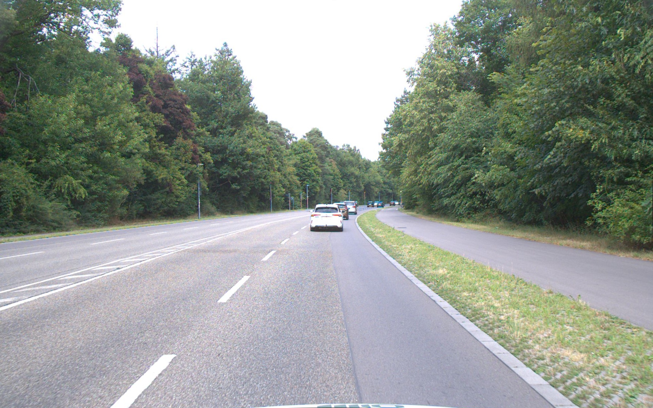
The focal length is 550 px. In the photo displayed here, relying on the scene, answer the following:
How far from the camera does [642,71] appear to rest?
50.2 ft

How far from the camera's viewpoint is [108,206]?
122 ft

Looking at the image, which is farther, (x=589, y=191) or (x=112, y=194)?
(x=112, y=194)

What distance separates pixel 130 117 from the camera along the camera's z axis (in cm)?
3724

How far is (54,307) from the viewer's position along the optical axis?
790 centimetres

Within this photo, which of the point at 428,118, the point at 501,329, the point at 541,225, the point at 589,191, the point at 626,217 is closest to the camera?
the point at 501,329

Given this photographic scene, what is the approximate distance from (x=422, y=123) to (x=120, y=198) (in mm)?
24586

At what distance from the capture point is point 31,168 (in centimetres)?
3363

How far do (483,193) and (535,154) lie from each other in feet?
58.7

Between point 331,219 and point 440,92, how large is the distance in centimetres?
2217

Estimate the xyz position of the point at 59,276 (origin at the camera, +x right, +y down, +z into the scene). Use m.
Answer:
(-5.51, 1.47, 11.10)

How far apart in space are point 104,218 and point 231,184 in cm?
3672

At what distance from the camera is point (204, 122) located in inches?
2683

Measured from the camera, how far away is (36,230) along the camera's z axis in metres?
28.8

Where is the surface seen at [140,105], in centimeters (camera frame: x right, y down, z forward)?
(-1565, -743, 4503)

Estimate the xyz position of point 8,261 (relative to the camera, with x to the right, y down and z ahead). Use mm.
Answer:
(-8276, 1475, 14046)

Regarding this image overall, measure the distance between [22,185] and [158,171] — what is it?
1875 centimetres

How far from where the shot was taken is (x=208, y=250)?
17.5 m

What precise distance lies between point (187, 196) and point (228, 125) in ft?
56.3

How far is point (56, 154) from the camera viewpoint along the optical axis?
31110 mm

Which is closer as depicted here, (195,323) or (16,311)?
(195,323)

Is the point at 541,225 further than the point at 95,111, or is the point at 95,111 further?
the point at 95,111

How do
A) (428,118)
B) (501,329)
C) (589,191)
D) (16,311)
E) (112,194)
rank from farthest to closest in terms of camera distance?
(428,118)
(112,194)
(589,191)
(16,311)
(501,329)
